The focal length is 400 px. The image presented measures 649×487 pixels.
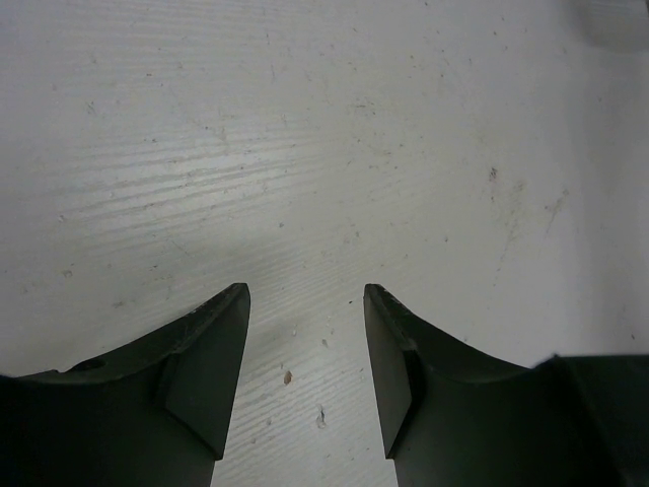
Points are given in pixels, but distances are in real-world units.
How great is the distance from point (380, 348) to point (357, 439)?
10.7 centimetres

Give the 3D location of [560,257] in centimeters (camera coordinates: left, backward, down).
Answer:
(-19.5, -31.5, 0.6)

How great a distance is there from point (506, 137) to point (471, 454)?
281 millimetres

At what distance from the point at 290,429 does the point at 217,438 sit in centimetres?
7.6

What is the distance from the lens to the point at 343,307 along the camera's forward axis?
0.199m

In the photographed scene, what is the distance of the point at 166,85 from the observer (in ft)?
0.530

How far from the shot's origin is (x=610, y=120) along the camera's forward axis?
15.18 inches

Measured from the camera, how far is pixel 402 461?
0.090 meters

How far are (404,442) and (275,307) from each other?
4.01 inches

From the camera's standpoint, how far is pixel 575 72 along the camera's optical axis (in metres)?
0.354

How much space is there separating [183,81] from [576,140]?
33.8cm

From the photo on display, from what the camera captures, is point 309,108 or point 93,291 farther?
point 309,108

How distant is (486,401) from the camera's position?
0.046 metres

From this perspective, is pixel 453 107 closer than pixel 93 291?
No

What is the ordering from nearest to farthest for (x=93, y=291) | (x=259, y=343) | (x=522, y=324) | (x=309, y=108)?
1. (x=93, y=291)
2. (x=259, y=343)
3. (x=309, y=108)
4. (x=522, y=324)

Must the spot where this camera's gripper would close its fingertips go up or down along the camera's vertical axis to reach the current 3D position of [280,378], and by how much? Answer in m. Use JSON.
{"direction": "down", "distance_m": 0.042}

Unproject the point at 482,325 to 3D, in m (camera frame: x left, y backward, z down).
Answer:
(-0.107, -0.256, 0.049)

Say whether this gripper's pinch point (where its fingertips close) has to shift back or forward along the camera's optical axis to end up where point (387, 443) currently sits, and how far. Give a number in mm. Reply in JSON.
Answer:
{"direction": "back", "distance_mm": 44}

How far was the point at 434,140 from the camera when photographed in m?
0.245

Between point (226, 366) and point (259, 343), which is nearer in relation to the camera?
point (226, 366)

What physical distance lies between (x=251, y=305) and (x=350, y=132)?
0.105 metres

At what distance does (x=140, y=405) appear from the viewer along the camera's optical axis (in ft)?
0.209

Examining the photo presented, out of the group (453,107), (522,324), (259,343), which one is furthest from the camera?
(522,324)

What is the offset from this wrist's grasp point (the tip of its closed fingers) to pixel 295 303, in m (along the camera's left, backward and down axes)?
(0.005, -0.036, 0.009)

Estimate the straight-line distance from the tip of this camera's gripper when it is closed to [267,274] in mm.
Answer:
34

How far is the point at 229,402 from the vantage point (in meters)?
0.124

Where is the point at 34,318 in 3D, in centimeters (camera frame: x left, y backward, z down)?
(9.5, -13.2, 2.3)
